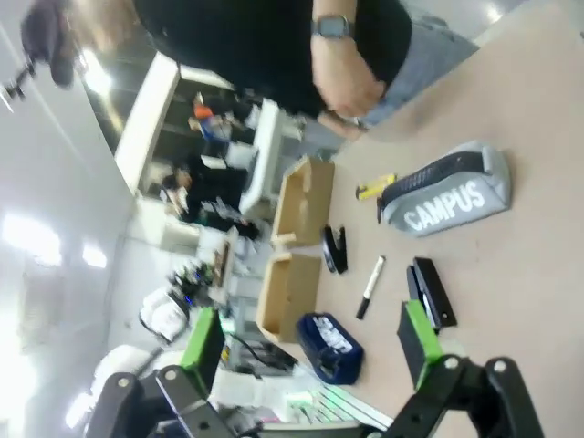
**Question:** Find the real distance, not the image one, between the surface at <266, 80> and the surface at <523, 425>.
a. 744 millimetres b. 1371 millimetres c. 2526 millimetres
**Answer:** a. 744 millimetres

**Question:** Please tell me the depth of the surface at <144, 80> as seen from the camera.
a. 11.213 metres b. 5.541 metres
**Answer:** b. 5.541 metres

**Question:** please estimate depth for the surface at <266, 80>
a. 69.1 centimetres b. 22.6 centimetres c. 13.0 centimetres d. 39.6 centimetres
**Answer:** a. 69.1 centimetres

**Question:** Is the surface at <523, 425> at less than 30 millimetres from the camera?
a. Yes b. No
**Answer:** b. No

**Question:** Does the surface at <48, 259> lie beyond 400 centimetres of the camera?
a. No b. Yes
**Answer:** a. No

